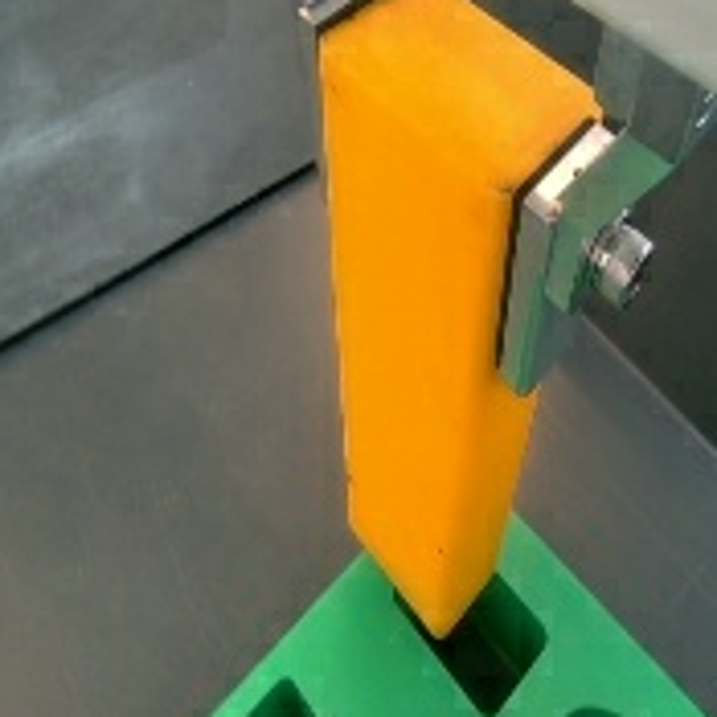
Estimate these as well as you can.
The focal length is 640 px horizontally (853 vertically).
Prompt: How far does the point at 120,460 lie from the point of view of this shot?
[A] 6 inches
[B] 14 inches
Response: B

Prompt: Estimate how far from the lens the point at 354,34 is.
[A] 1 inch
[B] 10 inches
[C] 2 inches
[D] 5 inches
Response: D

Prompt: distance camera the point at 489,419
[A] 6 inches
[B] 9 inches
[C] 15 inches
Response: A

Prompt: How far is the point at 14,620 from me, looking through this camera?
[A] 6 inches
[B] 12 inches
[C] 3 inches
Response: B

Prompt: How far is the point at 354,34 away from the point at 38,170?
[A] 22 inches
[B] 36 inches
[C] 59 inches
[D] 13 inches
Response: D

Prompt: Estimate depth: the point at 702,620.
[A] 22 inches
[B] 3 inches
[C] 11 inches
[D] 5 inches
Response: C

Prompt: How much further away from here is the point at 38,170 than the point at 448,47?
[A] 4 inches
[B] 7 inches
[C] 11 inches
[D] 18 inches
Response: C

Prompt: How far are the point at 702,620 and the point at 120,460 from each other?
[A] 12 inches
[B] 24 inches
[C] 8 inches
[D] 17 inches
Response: A

